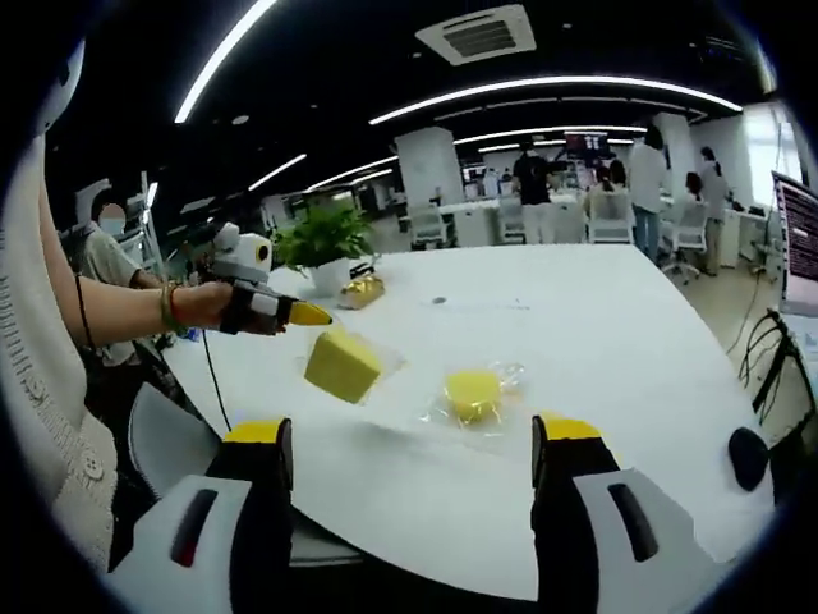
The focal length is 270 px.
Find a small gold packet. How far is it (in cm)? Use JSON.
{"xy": [364, 288], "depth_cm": 83.0}
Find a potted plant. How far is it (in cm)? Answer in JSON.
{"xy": [320, 246], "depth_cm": 88.4}
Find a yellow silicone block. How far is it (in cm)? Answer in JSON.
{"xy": [345, 367], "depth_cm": 30.9}
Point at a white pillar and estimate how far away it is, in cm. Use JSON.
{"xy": [430, 165], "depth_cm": 517.9}
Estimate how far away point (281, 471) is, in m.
0.069
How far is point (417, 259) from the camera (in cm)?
126.8
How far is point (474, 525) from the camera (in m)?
0.202
